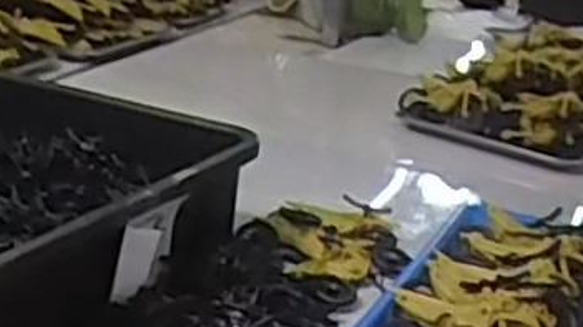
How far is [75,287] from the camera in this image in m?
0.657

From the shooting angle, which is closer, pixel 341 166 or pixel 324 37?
pixel 341 166

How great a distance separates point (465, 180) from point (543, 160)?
9.9 centimetres

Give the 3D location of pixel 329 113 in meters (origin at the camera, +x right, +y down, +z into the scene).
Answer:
(0.052, -0.067, 1.335)

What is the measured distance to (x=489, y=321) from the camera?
2.116 ft

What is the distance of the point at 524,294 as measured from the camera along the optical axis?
2.262ft

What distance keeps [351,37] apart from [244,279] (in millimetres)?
1145

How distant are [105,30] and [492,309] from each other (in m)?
1.037

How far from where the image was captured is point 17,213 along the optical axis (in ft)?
2.513

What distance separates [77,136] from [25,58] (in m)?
0.491

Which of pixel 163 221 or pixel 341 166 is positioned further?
pixel 341 166

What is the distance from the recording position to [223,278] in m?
0.751

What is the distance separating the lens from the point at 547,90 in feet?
4.132

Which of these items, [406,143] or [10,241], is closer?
[10,241]

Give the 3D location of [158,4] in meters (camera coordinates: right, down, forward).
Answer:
(-0.227, -0.274, 1.711)

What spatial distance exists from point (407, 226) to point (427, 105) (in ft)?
1.096

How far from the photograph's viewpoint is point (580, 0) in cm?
214.2

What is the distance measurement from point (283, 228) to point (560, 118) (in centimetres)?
44.4

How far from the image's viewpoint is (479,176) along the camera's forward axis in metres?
1.187

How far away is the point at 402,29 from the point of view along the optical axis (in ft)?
5.986

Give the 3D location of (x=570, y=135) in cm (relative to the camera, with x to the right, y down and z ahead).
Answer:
(33.1, -3.3, 115.2)

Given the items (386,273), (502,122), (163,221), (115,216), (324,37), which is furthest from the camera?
(324,37)

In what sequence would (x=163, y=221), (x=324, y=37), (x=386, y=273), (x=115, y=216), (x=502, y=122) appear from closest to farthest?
1. (x=115, y=216)
2. (x=163, y=221)
3. (x=386, y=273)
4. (x=502, y=122)
5. (x=324, y=37)
